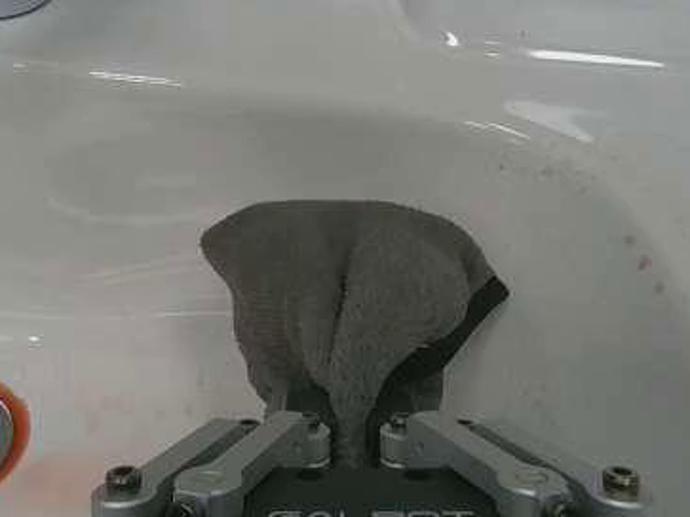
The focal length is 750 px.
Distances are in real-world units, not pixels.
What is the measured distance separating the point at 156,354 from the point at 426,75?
0.161 m

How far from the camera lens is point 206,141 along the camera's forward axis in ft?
0.955

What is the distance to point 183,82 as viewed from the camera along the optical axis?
276 millimetres

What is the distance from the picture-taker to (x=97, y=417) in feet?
0.997

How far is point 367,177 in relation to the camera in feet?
0.937

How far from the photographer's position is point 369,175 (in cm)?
28.5

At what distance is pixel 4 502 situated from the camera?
28.5 centimetres

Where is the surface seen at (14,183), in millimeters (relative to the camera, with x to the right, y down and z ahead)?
(-140, -32, 305)

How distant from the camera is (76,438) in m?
0.299

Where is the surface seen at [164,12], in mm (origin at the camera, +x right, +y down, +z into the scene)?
(-75, -102, 300)

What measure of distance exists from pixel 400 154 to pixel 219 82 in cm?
7.4

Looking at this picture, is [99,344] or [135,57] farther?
[99,344]

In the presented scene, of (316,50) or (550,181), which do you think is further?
(316,50)

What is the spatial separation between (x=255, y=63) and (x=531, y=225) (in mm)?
121

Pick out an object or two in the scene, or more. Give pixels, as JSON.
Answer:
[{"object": "dark grey towel", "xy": [350, 295]}]

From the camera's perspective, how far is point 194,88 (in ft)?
0.907

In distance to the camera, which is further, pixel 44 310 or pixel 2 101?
pixel 44 310

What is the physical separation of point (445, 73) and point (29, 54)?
0.530ft
